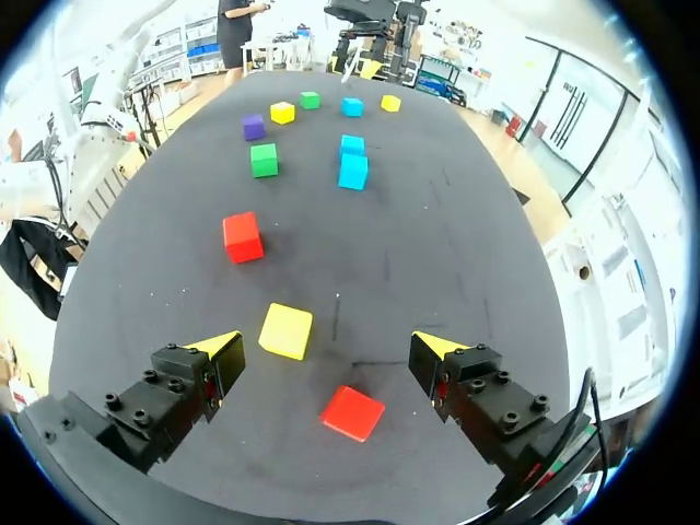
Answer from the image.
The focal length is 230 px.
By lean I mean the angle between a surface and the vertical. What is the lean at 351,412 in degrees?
88 deg
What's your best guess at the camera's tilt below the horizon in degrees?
58 deg
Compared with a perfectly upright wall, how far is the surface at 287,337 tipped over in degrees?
89 deg
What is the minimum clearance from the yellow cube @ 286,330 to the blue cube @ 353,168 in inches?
6in
